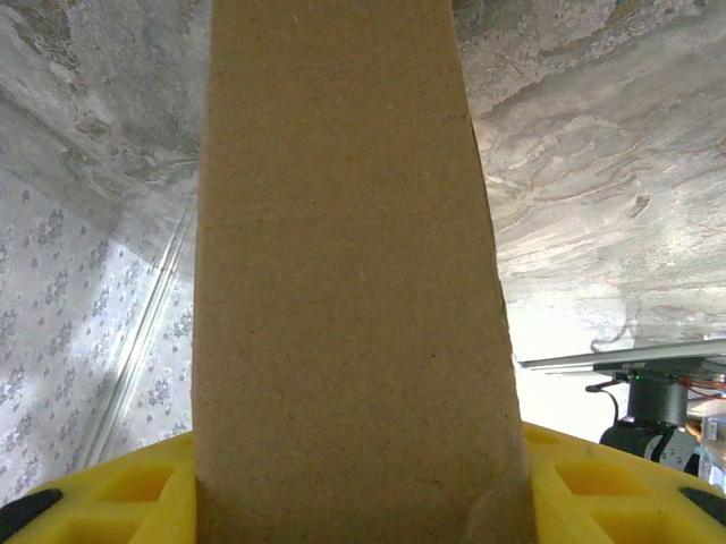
Operator: I'd like to know which is nearer the camera: the cardboard at pixel <339, 226> or the point at <629, 88>.
Robot: cardboard at pixel <339, 226>
Operator: Quick one: depth of the point at <414, 253>? (in mm)
Robot: 74
Operator: The point at <377, 150> or the point at <657, 315>, farther from camera?
Robot: point at <657, 315>
Operator: From where the camera is, is the point at <638, 481> the more distant one compared to the point at <548, 248>? (Y/N)
Robot: N
Operator: Report the depth value at the point at <242, 240>. (in mm)
Robot: 74
Operator: what is distance between the cardboard at pixel <339, 226> and the point at <414, 253>
(in mm)
Robot: 13
